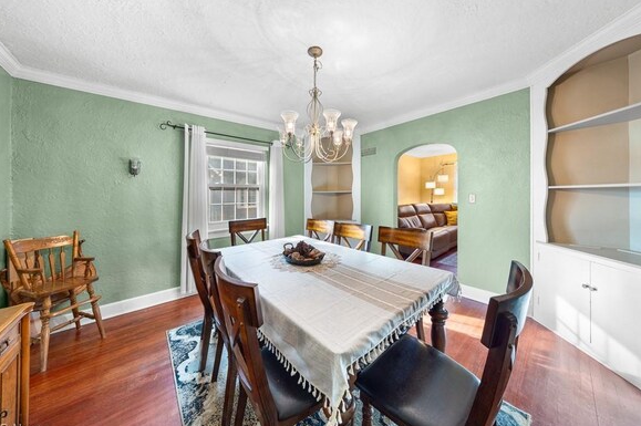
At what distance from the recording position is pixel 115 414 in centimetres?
155

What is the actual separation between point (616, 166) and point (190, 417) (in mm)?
3711

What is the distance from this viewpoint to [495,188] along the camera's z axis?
265 cm

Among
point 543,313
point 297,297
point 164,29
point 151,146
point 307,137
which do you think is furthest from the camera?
point 307,137

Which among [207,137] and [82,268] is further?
[207,137]

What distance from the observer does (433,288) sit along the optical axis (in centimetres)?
134

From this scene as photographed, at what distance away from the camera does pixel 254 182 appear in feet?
12.5

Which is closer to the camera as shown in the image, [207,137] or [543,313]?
[543,313]

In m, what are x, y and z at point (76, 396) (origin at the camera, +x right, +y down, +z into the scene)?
(-1.55, 1.17, 1.69)

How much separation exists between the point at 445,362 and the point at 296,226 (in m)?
3.17

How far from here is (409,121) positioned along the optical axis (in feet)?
11.1

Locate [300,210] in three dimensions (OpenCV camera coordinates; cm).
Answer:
(-32, -5, 417)

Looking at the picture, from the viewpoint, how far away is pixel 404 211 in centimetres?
495

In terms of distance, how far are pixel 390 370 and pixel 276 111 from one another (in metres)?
3.16

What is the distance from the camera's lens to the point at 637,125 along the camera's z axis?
6.06ft

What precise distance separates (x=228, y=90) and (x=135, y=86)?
0.94 m

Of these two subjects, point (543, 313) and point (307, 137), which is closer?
point (543, 313)

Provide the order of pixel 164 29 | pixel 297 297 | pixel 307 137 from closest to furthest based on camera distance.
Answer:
pixel 297 297 → pixel 164 29 → pixel 307 137

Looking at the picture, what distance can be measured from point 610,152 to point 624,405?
1.94 metres

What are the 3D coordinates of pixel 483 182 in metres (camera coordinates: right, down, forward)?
(1.91, -0.37, 2.75)

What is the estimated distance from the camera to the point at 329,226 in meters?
2.85

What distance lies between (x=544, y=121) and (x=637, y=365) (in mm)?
2006

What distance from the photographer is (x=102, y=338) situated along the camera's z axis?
2337 mm
